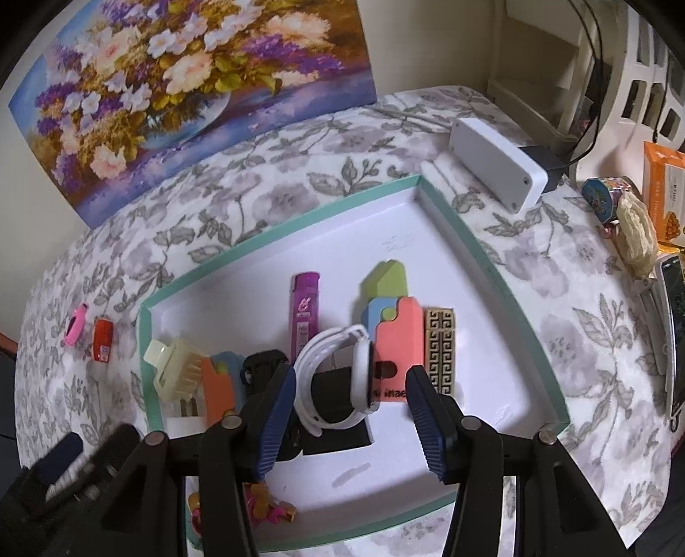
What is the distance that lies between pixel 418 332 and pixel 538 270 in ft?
0.426

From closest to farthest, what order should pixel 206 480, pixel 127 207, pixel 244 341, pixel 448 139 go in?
pixel 206 480, pixel 244 341, pixel 448 139, pixel 127 207

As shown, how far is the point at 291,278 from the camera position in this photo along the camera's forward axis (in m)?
0.223

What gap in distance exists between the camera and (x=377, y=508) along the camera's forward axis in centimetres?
13.2

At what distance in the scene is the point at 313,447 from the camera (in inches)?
5.30

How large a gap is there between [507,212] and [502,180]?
3.2cm

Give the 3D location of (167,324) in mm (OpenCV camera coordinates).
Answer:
(-173, 42, 226)

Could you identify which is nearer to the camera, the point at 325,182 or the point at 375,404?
the point at 375,404

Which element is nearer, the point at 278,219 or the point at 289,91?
the point at 278,219

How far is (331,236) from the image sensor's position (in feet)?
0.773

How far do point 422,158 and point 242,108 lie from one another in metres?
0.257

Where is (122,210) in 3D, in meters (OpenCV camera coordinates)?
(-0.398, -0.133, 0.363)

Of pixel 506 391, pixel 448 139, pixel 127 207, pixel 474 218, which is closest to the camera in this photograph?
pixel 506 391

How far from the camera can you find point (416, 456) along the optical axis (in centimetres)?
14.6

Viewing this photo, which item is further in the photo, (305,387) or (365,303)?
(365,303)

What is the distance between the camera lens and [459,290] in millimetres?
195

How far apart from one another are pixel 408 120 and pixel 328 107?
4.59 inches

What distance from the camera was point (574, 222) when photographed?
206mm

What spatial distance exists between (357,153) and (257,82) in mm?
184

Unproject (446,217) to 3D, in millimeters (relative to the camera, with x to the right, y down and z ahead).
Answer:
(84, -51, 208)

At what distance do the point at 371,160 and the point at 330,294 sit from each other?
6.33 inches

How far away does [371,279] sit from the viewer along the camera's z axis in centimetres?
21.0

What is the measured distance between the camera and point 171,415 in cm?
18.0
